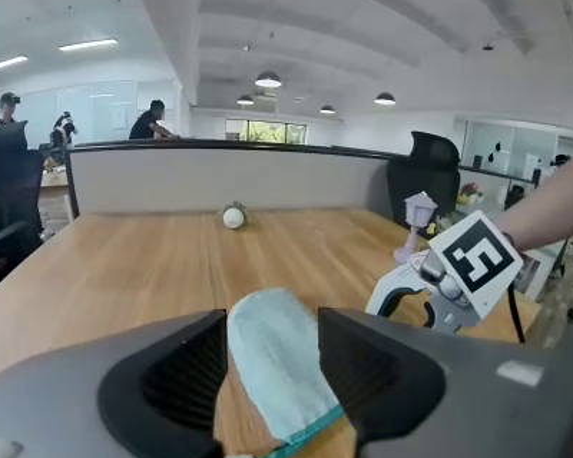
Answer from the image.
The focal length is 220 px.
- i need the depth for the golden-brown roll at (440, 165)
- I can't find the golden-brown roll in this picture.
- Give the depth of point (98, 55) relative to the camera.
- 292.9 cm
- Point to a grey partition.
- (254, 179)
